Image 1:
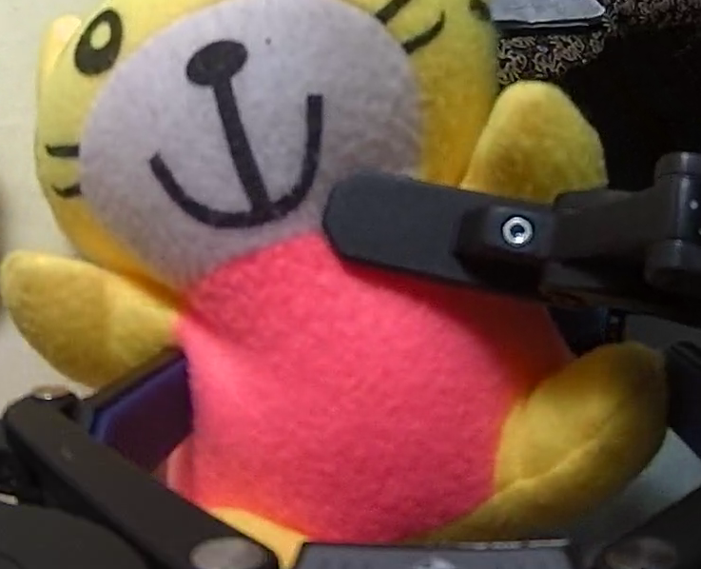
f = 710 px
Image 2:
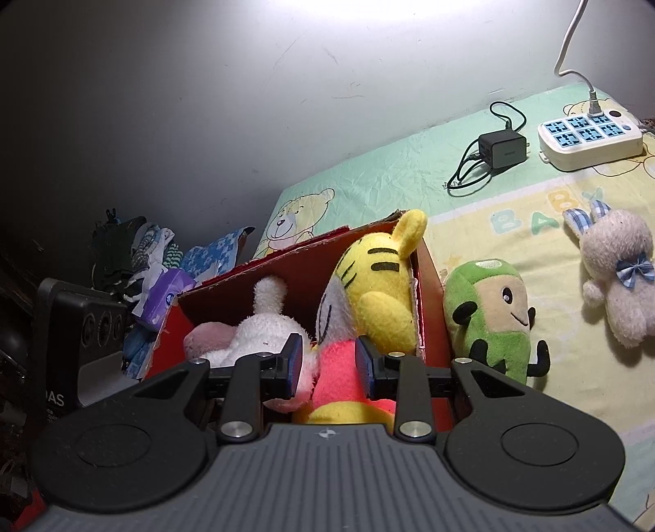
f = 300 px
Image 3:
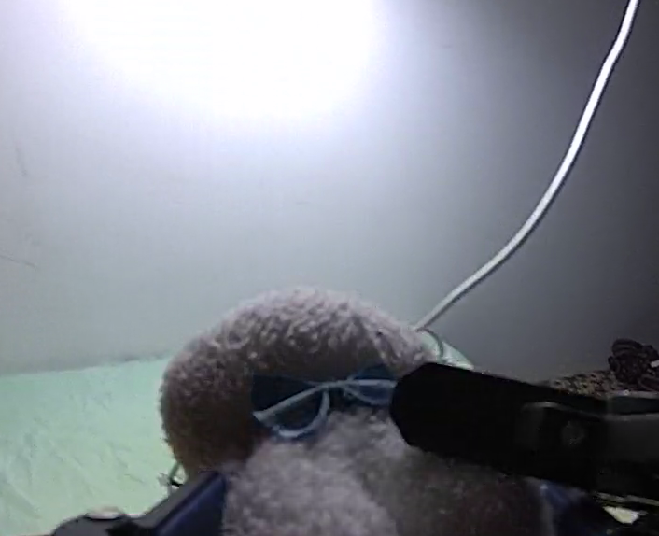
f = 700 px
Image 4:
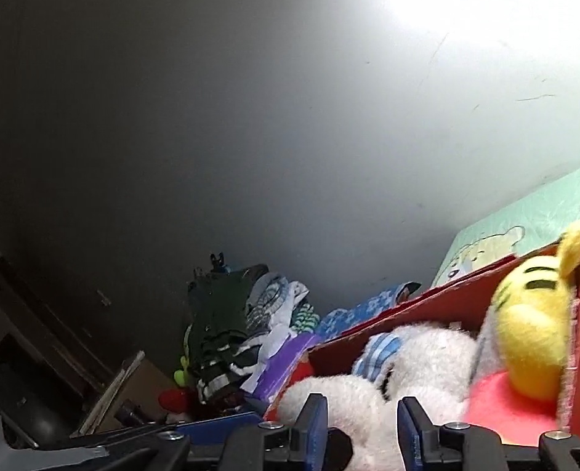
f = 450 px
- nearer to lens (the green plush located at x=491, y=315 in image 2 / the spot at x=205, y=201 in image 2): The green plush located at x=491, y=315 in image 2.
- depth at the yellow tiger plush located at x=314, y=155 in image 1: 12 cm.
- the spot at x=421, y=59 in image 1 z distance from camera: 12 cm.
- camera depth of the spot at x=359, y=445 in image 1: 13 cm.
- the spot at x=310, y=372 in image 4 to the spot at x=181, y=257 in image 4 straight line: 91 cm.
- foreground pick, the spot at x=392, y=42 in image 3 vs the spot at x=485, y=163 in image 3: The spot at x=392, y=42 in image 3.
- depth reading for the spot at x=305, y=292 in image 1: 13 cm.
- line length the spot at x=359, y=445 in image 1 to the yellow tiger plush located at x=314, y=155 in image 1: 5 cm.
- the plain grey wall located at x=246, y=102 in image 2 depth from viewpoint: 56 cm.
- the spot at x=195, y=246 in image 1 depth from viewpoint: 13 cm.
